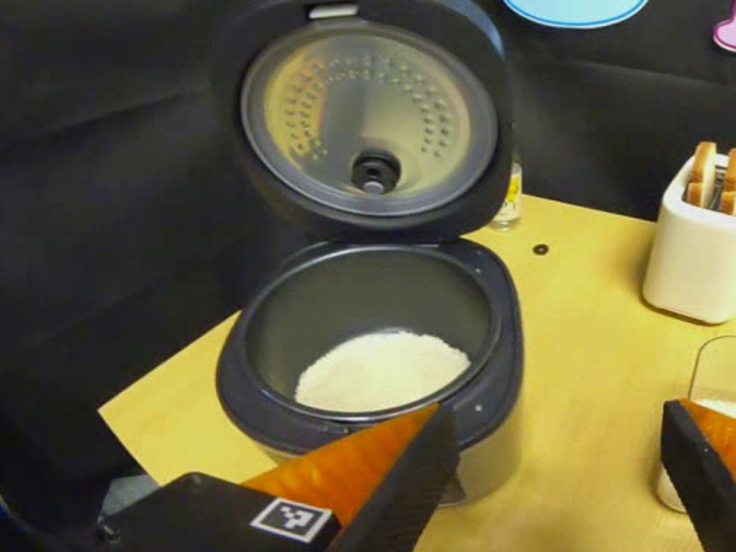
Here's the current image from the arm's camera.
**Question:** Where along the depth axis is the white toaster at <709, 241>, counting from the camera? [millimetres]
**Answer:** 374 mm

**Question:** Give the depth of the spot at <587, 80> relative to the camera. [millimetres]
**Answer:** 634 mm

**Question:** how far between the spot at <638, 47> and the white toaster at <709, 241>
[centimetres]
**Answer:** 42.3 cm

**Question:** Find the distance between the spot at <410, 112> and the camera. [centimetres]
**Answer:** 32.3 cm

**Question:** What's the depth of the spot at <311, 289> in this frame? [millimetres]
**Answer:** 419 mm

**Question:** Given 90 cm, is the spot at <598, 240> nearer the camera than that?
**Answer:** yes

